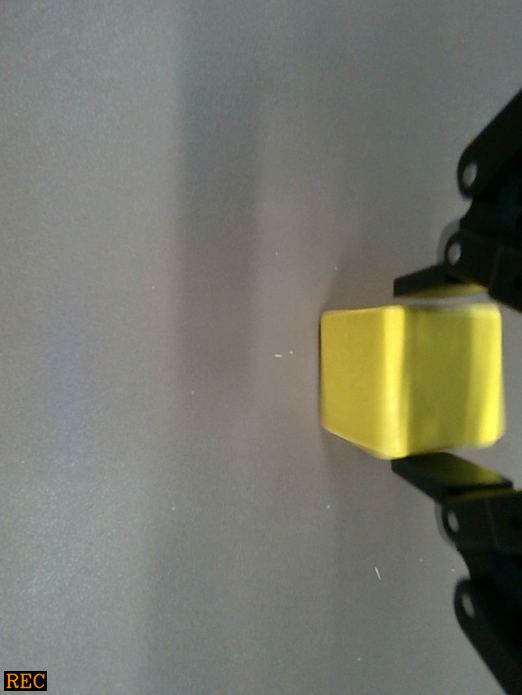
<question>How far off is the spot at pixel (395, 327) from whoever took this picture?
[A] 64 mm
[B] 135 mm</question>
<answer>[B] 135 mm</answer>
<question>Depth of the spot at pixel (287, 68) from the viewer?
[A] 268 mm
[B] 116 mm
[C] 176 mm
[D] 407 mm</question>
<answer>[C] 176 mm</answer>
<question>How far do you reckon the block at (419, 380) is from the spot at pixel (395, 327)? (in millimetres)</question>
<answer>19 mm</answer>
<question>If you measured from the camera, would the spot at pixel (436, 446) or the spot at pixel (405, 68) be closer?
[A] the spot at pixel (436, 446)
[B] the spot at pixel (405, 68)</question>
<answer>[A] the spot at pixel (436, 446)</answer>
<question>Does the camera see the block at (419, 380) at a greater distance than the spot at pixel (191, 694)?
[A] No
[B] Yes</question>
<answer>[A] No</answer>
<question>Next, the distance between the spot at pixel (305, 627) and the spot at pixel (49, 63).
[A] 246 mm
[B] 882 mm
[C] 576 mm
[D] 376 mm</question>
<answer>[A] 246 mm</answer>
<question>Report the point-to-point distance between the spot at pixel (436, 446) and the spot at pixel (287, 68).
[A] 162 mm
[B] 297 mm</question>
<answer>[A] 162 mm</answer>
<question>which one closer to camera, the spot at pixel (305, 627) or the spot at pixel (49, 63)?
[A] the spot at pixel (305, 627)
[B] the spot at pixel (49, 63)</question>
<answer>[B] the spot at pixel (49, 63)</answer>
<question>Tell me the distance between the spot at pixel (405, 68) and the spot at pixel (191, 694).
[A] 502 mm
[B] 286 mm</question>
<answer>[B] 286 mm</answer>
